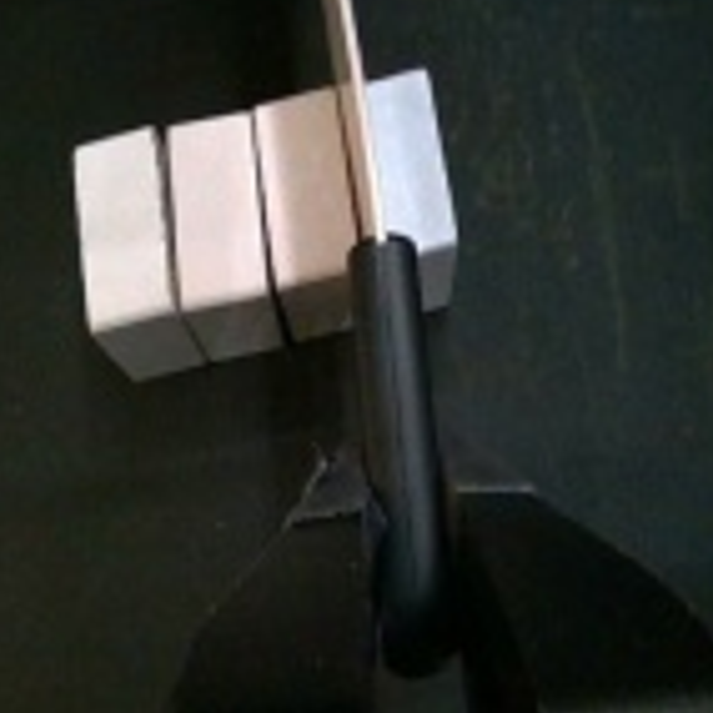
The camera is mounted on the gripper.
[request] Tell me the distance from the viewpoint to point (569, 474). Roughly is fine. Answer in a sentence.
[reply] Seen from the camera, point (569, 474) lies at a depth of 0.19 m.
[request] What's the range from the camera to point (569, 208)? Roughly is fine. Tell me briefly.
[reply] The camera is separated from point (569, 208) by 0.21 m.
[request] What's the distance to point (504, 348) from the camera position? Roughly is fine. Answer in a sentence.
[reply] As far as I can tell, point (504, 348) is 0.20 m from the camera.
[request] Would you say the roll at (238, 223) is behind point (298, 348), depth-wise, from the camera's view? Write 1 for yes and 0 for no.
[reply] 0
[request] Find the real distance, not the image one, between the roll at (238, 223) and point (298, 348). Roughly is fine. Answer in a sentence.
[reply] As the crow flies, the roll at (238, 223) to point (298, 348) is 0.04 m.
[request] Are the camera and point (283, 419) more than 0.4 m apart? Write 1 for yes and 0 for no.
[reply] 0
